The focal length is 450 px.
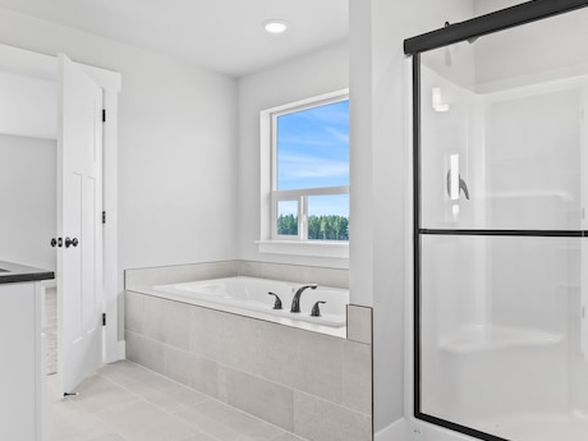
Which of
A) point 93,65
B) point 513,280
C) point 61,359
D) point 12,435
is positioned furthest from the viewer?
point 93,65

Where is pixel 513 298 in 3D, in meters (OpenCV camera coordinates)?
(0.98, 0.35, 1.99)

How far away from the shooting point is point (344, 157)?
11.7 feet

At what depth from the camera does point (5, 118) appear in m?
5.95

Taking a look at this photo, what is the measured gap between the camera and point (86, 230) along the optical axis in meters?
3.09

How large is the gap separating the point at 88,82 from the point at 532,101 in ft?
8.98

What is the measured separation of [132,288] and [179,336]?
80 cm

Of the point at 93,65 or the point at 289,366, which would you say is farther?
the point at 93,65

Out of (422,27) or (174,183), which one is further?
(174,183)

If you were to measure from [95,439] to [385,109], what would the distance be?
2116 mm

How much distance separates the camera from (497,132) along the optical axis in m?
2.00

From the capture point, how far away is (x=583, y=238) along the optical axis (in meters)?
1.78

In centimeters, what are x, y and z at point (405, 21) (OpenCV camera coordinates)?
(54, -96, 219)

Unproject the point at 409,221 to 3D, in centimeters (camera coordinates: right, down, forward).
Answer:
(56, 1, 218)

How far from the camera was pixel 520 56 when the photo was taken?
1894mm

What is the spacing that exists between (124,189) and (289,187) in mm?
1366

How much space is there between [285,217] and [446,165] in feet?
6.78

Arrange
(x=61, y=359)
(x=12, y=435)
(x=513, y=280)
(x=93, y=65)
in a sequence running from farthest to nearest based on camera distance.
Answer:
(x=93, y=65) → (x=61, y=359) → (x=513, y=280) → (x=12, y=435)

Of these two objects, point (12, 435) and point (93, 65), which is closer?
point (12, 435)

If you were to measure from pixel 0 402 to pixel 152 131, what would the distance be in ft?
8.77

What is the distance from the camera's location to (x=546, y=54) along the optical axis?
5.99 feet

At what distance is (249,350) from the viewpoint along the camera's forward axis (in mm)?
2444

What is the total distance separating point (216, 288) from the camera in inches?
150
